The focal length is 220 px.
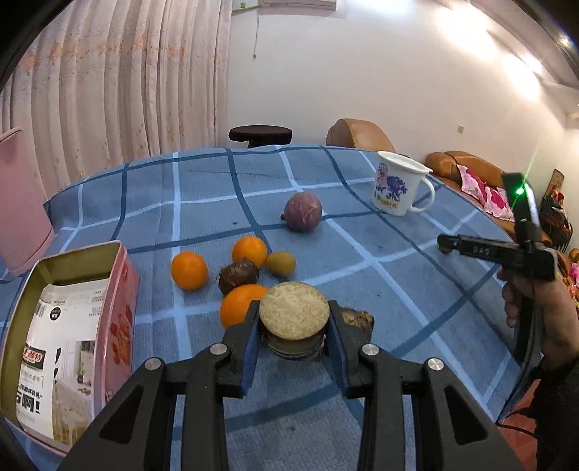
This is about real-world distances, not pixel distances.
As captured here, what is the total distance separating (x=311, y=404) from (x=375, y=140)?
4.789 feet

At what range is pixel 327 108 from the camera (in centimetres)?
210.8

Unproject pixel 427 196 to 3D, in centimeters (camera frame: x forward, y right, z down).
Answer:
(39.3, 28.4, -11.1)

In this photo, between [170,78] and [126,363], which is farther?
[170,78]

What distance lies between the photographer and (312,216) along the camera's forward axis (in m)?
0.265

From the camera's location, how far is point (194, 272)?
186 millimetres

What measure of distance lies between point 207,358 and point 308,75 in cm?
265.2

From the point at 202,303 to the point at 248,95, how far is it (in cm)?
261.2

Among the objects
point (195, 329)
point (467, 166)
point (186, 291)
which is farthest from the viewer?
point (467, 166)

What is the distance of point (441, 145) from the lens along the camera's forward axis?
2068mm

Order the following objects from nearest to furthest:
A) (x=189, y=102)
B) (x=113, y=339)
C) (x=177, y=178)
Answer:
(x=113, y=339), (x=177, y=178), (x=189, y=102)

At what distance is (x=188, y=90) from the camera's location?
1.400 metres

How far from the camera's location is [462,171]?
1.732 metres

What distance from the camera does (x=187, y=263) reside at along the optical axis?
0.609ft

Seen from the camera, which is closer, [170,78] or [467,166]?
[170,78]

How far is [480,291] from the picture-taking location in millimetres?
224

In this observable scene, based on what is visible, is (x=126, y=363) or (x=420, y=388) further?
(x=126, y=363)

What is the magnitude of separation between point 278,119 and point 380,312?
8.418 feet

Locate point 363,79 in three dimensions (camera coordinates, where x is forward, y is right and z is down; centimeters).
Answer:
(182.1, 78.8, -186.6)

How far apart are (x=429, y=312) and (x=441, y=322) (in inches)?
0.73

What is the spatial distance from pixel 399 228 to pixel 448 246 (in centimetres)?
9.8

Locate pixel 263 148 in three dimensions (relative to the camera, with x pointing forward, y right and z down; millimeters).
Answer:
(422, -58, -209)

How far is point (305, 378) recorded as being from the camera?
0.473 ft
